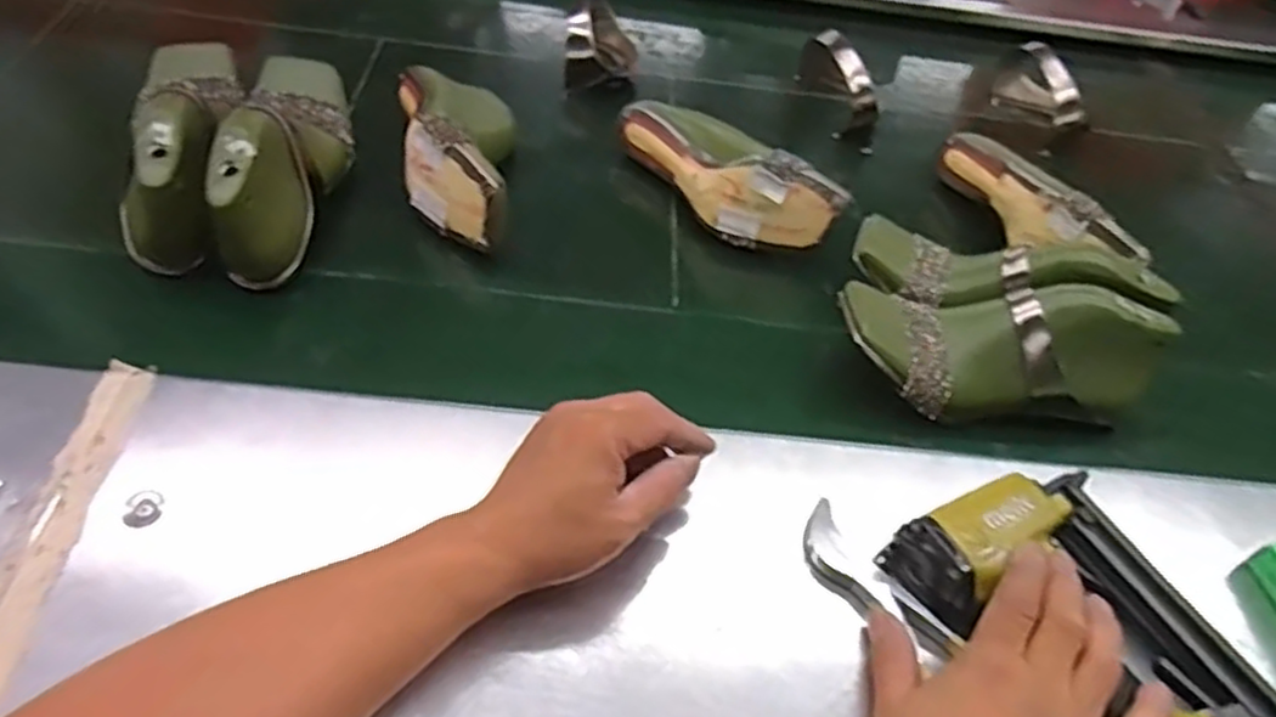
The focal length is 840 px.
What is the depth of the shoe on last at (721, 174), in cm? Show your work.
Edges: (619, 116), (836, 217)
Actual span ≈ 21.0 cm
Span in the image = √((836 - 619)² + (217 - 116)²) = 239 px
Distance from the camera = focal length × actual span / span in the image = 840 × 21.0 / 239 = 73.8 cm
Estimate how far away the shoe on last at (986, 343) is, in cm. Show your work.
Edges: (848, 327), (1180, 334)
Actual span ≈ 24.2 cm
Span in the image = √((1180 - 848)² + (334 - 327)²) = 332 px
Distance from the camera = focal length × actual span / span in the image = 840 × 24.2 / 332 = 61.2 cm
